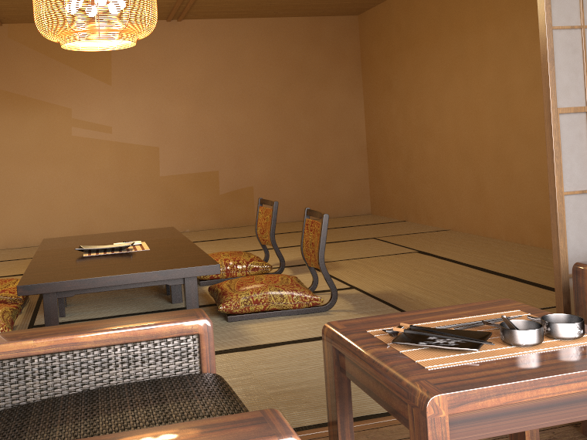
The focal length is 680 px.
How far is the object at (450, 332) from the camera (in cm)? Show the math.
Endpoints: (398, 326), (488, 339)
Actual size ~ 19.5 cm
Apparent size = sqrt((488 - 398)**2 + (339 - 326)**2) = 91 px
Distance from the camera = focal length * actual size / apparent size = 680 * 19.5 / 91 = 145.7 cm
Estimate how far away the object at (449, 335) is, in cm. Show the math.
Endpoints: (394, 328), (488, 338)
Actual size ~ 20.0 cm
Apparent size = sqrt((488 - 394)**2 + (338 - 328)**2) = 95 px
Distance from the camera = focal length * actual size / apparent size = 680 * 20.0 / 95 = 143.2 cm
